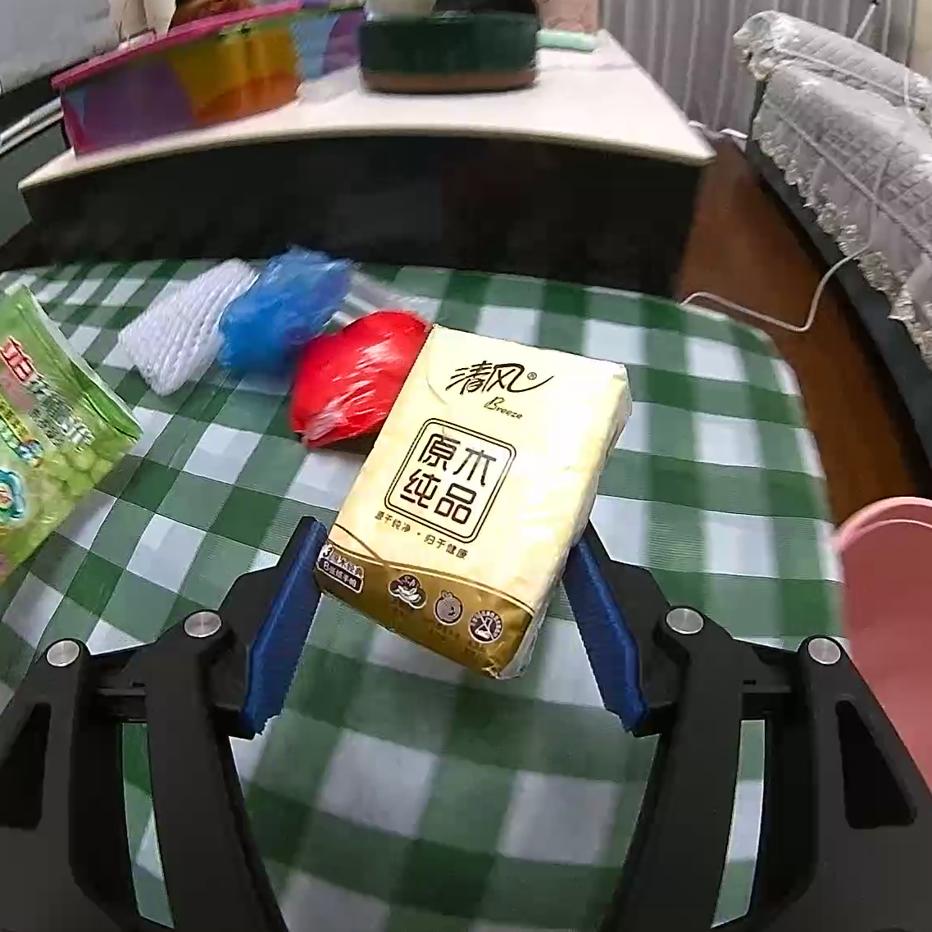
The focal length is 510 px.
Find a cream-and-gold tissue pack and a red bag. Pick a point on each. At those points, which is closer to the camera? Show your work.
Cream-and-gold tissue pack: pixel (466, 508), depth ~ 9.9 cm
Red bag: pixel (352, 371), depth ~ 22.5 cm
Compare the depths: 9.9 < 22.5
Answer: cream-and-gold tissue pack
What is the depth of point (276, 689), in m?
0.072
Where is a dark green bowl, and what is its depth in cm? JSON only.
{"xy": [439, 52], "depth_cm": 28.5}
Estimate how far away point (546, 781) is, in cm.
12.6
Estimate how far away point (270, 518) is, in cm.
20.1
